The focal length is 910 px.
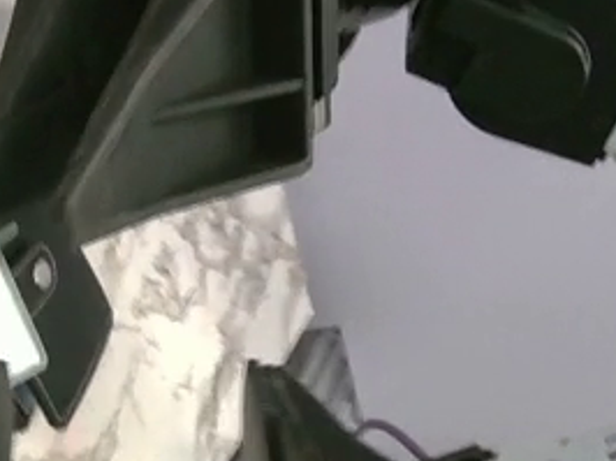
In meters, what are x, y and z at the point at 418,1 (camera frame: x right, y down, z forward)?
(0.038, -0.081, 0.334)

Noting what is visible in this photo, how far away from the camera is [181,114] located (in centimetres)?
21.9

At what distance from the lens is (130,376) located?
0.41m

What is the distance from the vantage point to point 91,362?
32.8 centimetres

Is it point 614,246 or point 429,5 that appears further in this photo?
point 614,246

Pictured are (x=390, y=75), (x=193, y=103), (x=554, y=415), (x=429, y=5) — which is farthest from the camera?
(x=554, y=415)

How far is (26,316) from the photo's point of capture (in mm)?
282

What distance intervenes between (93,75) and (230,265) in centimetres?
34.4

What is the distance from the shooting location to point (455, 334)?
78.7cm

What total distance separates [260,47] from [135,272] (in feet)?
0.73

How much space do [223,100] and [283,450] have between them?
134 mm

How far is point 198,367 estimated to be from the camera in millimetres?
495

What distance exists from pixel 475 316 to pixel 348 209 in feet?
0.45

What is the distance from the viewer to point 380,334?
79.8 cm

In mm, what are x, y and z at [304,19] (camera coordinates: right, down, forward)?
(-1, -53, 234)

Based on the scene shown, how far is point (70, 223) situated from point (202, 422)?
31.1 centimetres

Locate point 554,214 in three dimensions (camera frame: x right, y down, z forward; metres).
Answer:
(0.190, -0.012, 0.748)

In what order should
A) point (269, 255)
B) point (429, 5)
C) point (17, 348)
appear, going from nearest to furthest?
point (17, 348) < point (429, 5) < point (269, 255)

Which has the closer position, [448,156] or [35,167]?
[35,167]

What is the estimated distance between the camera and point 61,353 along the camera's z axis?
31.0 cm

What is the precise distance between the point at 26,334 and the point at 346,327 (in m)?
0.54

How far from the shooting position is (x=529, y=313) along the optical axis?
0.77 m

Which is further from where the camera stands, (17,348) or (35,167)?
(17,348)
